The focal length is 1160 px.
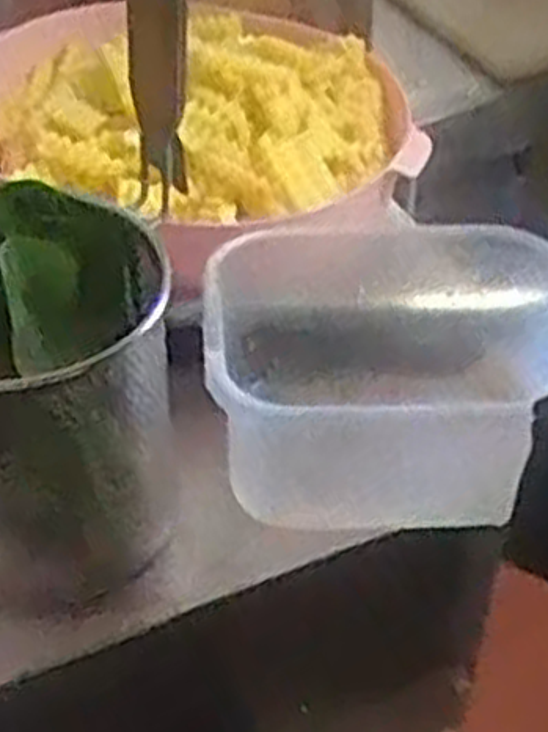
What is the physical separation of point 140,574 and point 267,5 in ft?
1.355

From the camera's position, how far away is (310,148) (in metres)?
0.674

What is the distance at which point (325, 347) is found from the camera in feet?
2.148

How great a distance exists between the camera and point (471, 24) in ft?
3.289

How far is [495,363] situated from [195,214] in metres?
0.195

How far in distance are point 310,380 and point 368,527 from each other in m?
0.104

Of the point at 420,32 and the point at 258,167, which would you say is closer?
the point at 258,167

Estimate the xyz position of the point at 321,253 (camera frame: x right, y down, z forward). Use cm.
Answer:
(2.5, -6.1, 62.1)

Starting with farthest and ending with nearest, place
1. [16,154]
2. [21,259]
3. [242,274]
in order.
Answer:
[16,154]
[242,274]
[21,259]

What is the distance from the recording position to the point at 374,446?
54.6 centimetres

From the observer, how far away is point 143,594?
0.571 metres

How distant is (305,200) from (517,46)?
0.452 meters

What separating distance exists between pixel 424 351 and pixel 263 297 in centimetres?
11.3

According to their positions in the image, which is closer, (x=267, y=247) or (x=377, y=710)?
(x=267, y=247)

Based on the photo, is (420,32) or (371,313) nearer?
(371,313)

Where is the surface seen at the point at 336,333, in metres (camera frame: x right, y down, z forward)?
(0.035, -0.018, 0.652)

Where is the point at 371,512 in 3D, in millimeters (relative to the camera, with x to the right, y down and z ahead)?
(49, 73, 583)

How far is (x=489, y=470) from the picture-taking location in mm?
559

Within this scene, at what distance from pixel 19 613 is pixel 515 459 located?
0.827ft

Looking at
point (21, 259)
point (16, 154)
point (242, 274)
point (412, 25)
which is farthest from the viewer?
point (412, 25)

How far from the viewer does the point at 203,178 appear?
65.8cm

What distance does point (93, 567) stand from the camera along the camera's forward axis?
57.1 centimetres

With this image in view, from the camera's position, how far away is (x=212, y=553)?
0.591 m
